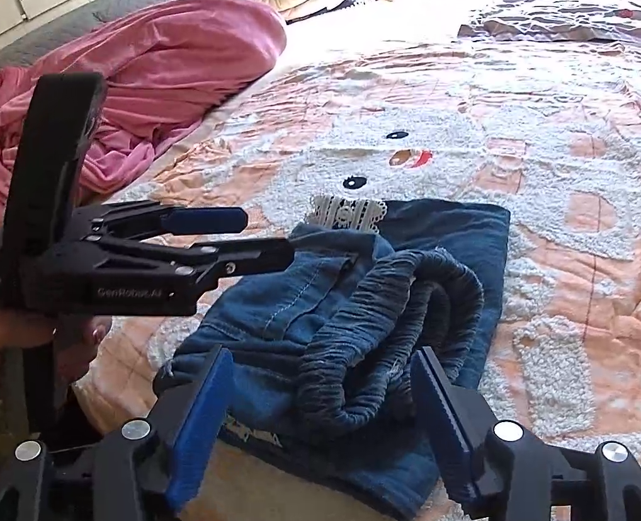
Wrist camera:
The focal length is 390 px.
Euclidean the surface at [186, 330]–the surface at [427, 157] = 303 millimetres
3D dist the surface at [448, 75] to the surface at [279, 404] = 625 millimetres
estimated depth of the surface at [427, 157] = 403 millimetres
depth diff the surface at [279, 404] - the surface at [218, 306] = -67 millimetres
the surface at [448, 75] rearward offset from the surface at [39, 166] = 468 millimetres
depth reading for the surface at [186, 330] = 309 millimetres
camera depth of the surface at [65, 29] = 1258 millimetres
